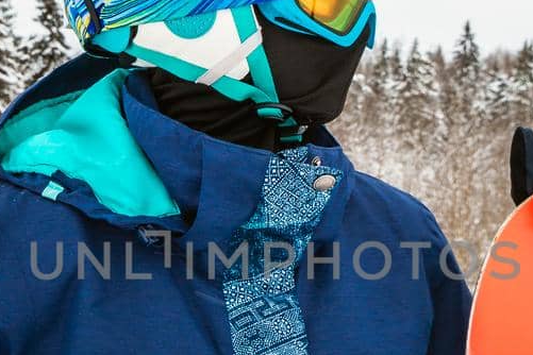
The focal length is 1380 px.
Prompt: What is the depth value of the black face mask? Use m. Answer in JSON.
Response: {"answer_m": 1.189}

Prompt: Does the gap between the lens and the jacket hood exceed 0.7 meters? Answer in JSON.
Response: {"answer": true}

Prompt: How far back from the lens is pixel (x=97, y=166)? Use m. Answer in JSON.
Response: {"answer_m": 1.097}

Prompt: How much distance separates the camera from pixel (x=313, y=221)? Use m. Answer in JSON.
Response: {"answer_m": 1.124}

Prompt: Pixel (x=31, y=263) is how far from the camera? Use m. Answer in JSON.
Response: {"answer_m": 1.053}

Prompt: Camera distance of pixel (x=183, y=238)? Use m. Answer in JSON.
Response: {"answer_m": 1.080}

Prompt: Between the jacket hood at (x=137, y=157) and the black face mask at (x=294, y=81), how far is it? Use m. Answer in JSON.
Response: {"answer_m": 0.165}

